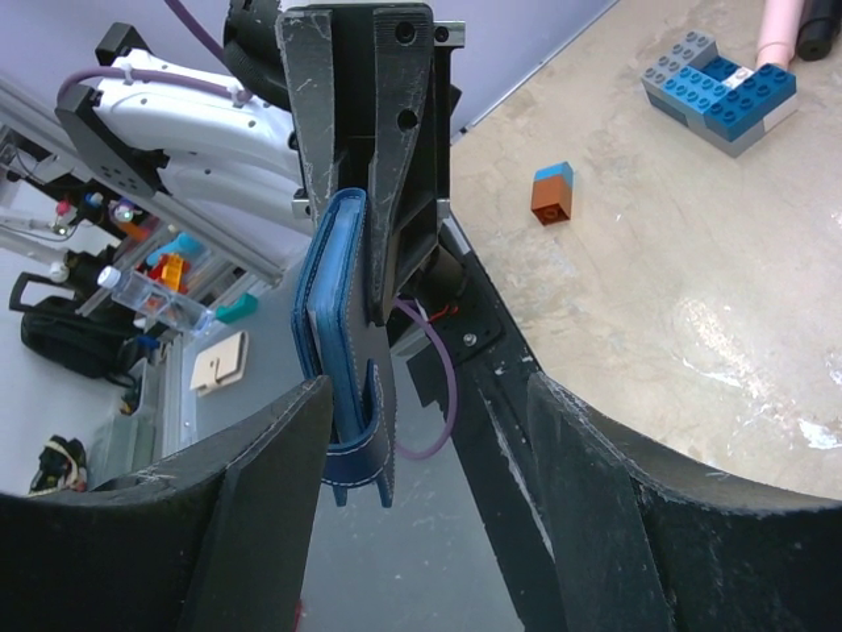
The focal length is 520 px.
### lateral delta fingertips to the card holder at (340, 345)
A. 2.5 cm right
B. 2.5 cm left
B

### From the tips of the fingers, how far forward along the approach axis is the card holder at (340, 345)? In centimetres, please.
0.8 cm

